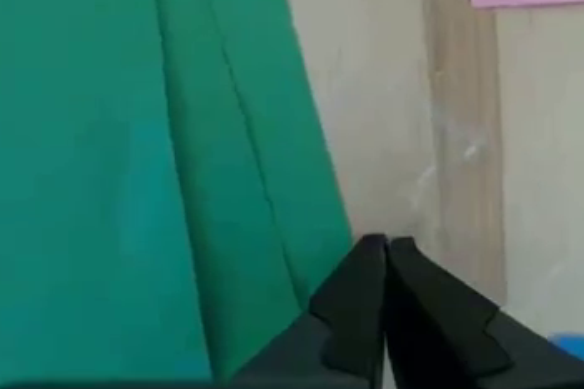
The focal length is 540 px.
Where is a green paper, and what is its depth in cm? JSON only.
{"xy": [240, 261], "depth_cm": 10.6}
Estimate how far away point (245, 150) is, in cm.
10.4
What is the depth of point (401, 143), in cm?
10.0
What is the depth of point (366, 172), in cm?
10.1
